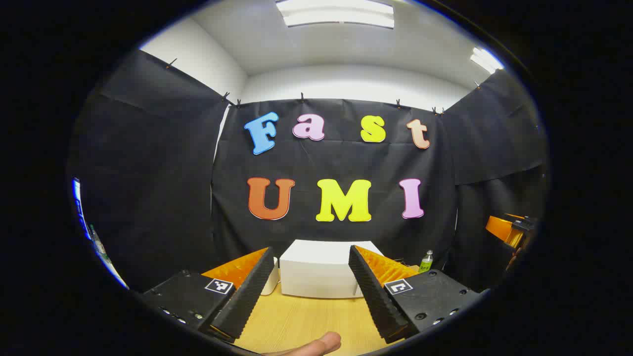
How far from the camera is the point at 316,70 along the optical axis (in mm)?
1598

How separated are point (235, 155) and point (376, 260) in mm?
1079

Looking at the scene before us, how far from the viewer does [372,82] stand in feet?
4.91

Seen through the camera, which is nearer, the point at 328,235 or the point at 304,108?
the point at 328,235

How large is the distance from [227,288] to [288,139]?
1049mm

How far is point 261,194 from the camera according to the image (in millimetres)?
937

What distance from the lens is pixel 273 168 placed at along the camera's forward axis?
980mm

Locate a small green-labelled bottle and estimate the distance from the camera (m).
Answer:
[427,261], 0.499 m

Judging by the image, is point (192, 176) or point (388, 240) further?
point (388, 240)

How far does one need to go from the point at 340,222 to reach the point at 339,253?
0.34 meters

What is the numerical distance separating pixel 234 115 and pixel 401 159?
1.28 meters

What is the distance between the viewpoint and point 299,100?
108.1 cm

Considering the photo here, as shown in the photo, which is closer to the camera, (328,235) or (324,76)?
(328,235)

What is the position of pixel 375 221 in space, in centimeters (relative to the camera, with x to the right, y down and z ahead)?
(37.1, 28.3, 89.2)

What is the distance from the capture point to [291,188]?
95.5cm

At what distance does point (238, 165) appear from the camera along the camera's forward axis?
96.2 cm

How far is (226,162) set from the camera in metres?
0.95

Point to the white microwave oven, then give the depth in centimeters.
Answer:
(316, 274), 46.7 centimeters

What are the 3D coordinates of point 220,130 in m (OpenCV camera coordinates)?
(-0.690, -0.422, 0.955)
